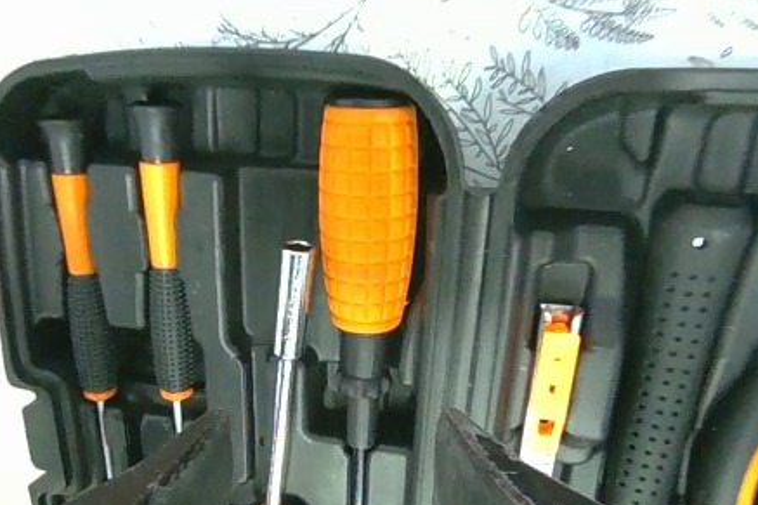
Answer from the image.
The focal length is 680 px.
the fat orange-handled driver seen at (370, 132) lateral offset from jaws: right by 0.01 metres
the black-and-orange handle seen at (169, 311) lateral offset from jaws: left by 0.05 metres
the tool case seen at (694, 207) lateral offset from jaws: right by 0.09 metres
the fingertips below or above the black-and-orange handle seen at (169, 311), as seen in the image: below
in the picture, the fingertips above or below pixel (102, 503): above
